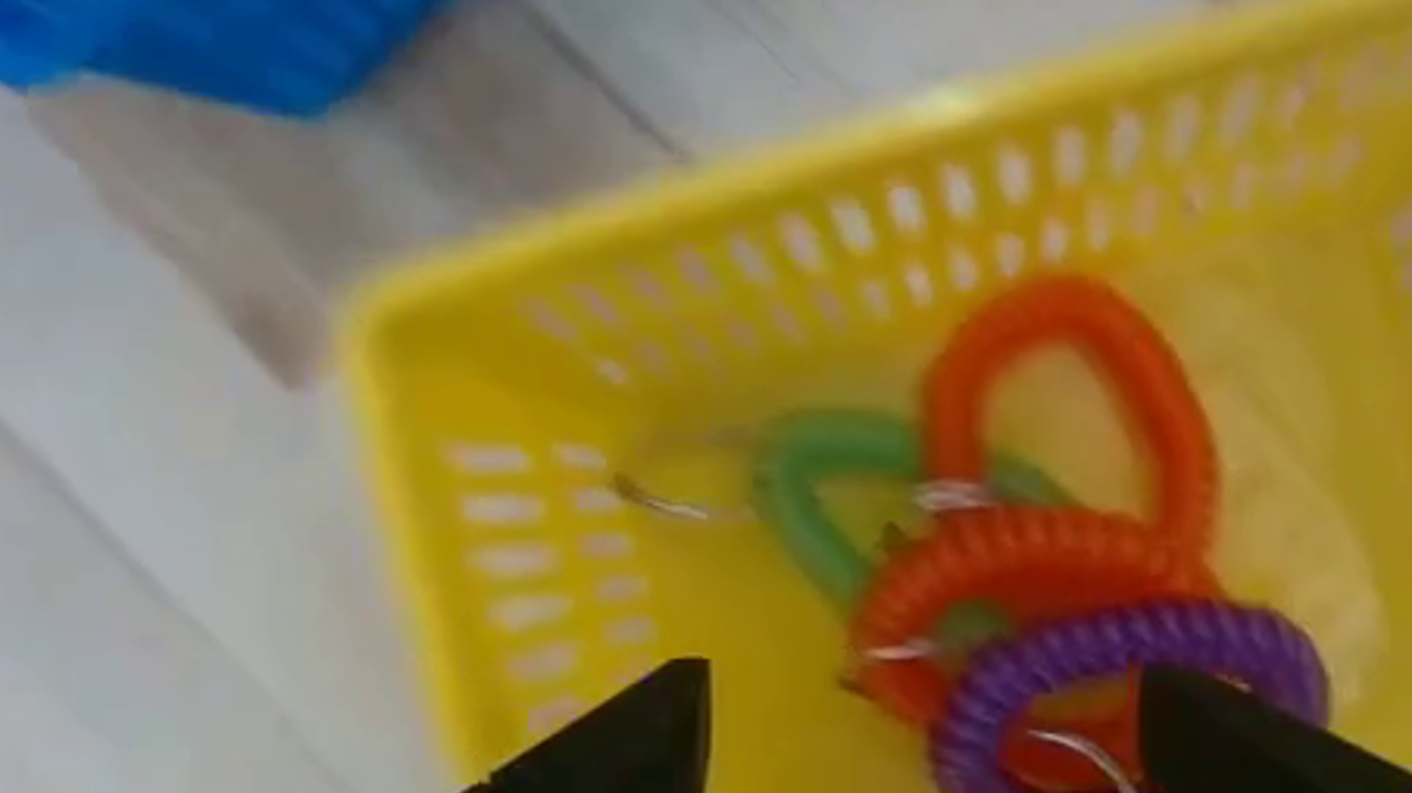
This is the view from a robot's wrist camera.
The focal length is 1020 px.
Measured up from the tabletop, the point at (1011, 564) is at 30 mm.
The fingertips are 60 mm off the tabletop.
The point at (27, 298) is 0 mm above the tabletop.
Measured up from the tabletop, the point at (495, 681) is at 51 mm.
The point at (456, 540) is 52 mm above the tabletop.
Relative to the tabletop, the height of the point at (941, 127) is 57 mm.
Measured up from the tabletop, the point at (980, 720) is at 31 mm.
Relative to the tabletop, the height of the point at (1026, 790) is 24 mm.
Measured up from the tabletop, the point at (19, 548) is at 0 mm.
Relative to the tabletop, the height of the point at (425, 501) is 55 mm.
